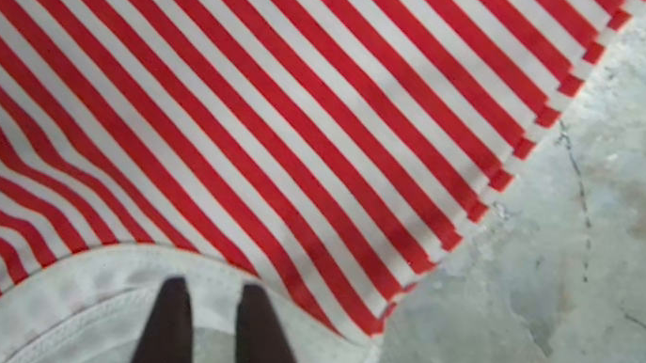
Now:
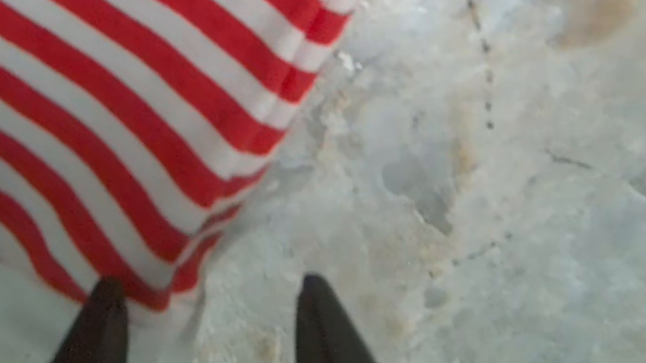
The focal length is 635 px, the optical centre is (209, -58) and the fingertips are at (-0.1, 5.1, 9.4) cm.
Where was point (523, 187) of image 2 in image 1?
[603, 332]
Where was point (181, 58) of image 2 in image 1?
[410, 178]
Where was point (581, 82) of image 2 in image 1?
out of view
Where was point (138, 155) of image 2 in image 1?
[373, 233]
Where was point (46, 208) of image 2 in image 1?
[304, 254]
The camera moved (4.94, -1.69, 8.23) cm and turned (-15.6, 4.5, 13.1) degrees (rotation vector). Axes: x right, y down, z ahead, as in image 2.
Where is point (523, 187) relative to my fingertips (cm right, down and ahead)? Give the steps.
Match in image 1: (603, 332)
Lens distortion: small, but non-square pixels can throw off triangulation
Depth by eye ≈ 11.1 cm
Right of the camera ≈ 5.5 cm
Down from the camera ≈ 4.0 cm
Offset = (right, down, depth) - fingertips = (5.5, 4.0, 11.1) - (-0.1, 5.1, 9.4) = (5.6, -1.1, 1.7) cm
Is that point where the fingertips would close? no
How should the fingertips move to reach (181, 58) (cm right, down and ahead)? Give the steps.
Match in image 1: (410, 178)
Lens distortion: small
Without the rotation = (410, 178) rotated by (15.6, -4.5, -13.1) degrees = (373, -48)
Disparity in x = 373 - 181 = 192 px
Pixels from centre = 373 - 209 = 164 px
Depth = (focal length · move right - pixels from centre · move ahead) / disparity = (635 · 4.94 - 164 · 8.23) / 192 = (3136.9 - 1349.72) / 192 = 1787.18 / 192 = 9.3 cm
Right of the camera = (x - centre x) · depth / focal length = (181 - 209) · 9.3 / 635 = -0.4 cm
Down from the camera = (y - centre y) · depth / focal length = (58 - (-58)) · 9.3 / 635 = 1.7 cm
Offset = (right, down, depth) - fingertips = (-0.4, 1.7, 9.3) - (-0.1, 5.1, 9.4) = (-0.3, -3.4, -0.1) cm
Is that point where the fingertips would close? no
